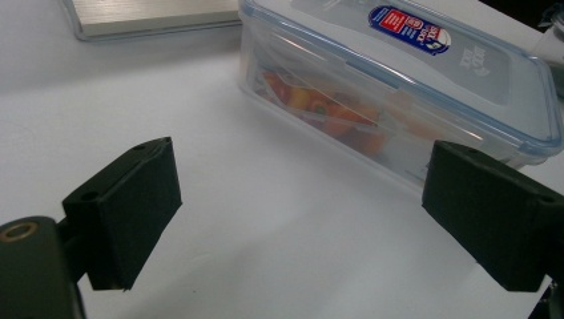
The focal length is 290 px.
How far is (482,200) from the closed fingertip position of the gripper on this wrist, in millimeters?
57

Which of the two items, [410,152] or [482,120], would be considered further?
[410,152]

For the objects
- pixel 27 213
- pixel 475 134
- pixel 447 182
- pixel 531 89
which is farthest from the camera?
pixel 531 89

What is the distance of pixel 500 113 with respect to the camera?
159mm

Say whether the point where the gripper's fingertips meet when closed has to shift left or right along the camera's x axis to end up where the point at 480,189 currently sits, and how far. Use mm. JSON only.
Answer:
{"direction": "right", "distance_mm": 45}

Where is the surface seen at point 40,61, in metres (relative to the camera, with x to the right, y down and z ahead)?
(-0.165, -0.067, 0.195)

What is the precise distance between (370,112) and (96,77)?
0.187m

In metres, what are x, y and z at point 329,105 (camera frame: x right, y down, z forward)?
(0.032, -0.037, 0.197)

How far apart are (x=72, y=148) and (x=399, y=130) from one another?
0.633ft

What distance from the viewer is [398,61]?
175mm

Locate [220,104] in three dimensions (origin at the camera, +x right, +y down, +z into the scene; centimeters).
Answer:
(-4.4, -4.0, 20.7)

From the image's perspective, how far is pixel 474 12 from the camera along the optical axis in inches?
18.45

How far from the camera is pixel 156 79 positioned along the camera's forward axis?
0.688ft

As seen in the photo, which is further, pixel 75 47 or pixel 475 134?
pixel 75 47

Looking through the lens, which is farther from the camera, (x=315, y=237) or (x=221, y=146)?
(x=221, y=146)

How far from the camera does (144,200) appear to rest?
0.077m

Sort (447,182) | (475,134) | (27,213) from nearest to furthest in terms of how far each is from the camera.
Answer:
(447,182)
(27,213)
(475,134)

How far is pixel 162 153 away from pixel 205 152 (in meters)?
0.093

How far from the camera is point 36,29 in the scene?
215mm

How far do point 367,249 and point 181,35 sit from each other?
0.748ft

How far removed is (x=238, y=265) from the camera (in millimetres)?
138

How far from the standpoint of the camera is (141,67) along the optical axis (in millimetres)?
215

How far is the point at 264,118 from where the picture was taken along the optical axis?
208 millimetres

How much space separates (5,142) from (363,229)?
0.658ft

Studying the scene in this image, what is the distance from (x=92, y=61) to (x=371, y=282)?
0.767 ft

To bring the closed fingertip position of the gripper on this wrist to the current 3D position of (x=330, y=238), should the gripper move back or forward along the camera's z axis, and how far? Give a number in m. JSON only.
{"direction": "forward", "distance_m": 0.046}

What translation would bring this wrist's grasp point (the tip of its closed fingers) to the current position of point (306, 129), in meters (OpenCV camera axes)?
(0.008, -0.024, 0.098)
